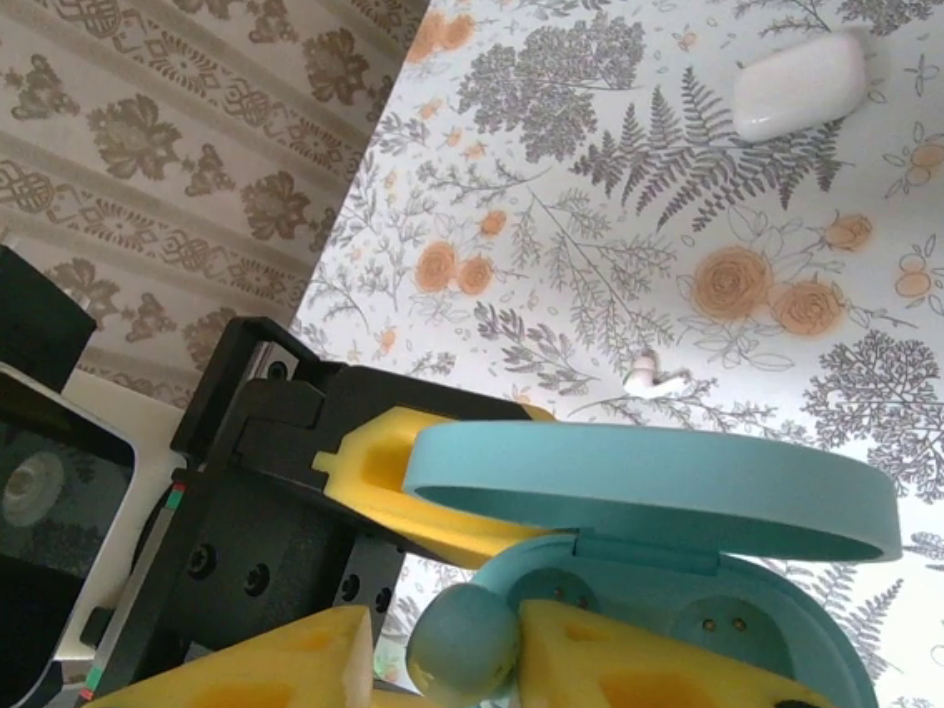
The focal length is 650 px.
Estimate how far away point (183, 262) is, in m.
0.59
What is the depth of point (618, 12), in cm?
42.5
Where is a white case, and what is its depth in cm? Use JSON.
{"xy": [801, 84], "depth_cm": 31.9}
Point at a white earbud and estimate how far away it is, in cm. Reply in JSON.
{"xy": [655, 380], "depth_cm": 35.8}
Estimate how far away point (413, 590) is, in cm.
44.0
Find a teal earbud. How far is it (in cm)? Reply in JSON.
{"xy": [465, 640], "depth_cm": 8.3}
